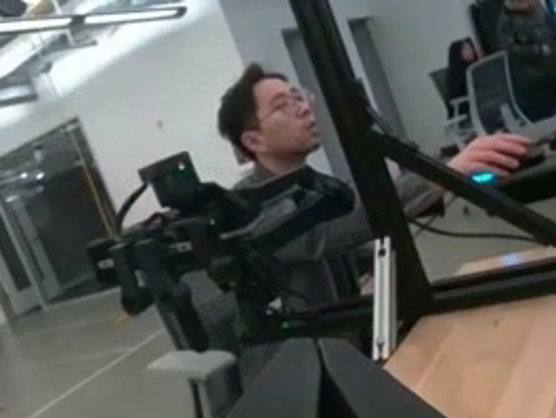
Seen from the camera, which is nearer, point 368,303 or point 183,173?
point 368,303

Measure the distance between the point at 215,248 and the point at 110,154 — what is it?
15.539ft

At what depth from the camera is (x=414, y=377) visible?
666 millimetres

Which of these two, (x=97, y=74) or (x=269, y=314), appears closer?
(x=269, y=314)

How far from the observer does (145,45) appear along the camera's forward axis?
5.431 meters

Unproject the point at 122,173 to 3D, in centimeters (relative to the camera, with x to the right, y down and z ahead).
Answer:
(-124.9, -28.1, 548.5)

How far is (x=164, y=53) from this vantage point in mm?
5431

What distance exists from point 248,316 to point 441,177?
13.45 inches

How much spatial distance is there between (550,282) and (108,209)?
502.9 cm

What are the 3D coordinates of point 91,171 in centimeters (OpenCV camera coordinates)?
(-149.5, -29.7, 545.3)

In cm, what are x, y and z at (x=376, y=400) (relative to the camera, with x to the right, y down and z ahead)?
(1.2, 2.3, 8.2)

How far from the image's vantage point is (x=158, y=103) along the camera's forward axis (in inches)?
215.02

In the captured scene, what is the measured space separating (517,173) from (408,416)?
1137mm

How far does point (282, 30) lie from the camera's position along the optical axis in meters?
5.779

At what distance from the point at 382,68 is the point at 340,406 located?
5.679 m

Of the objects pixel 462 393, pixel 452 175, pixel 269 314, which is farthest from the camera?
pixel 269 314

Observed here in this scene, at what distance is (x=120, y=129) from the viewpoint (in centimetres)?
546.8

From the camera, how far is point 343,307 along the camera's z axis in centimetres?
89.3

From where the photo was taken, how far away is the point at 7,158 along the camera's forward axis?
536.8 cm

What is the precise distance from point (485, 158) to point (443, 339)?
1.641 ft

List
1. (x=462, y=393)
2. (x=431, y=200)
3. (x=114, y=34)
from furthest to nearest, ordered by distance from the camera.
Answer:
1. (x=114, y=34)
2. (x=431, y=200)
3. (x=462, y=393)

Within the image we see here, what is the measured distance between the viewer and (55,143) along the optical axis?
5.421 metres

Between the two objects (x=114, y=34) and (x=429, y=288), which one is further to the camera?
(x=114, y=34)
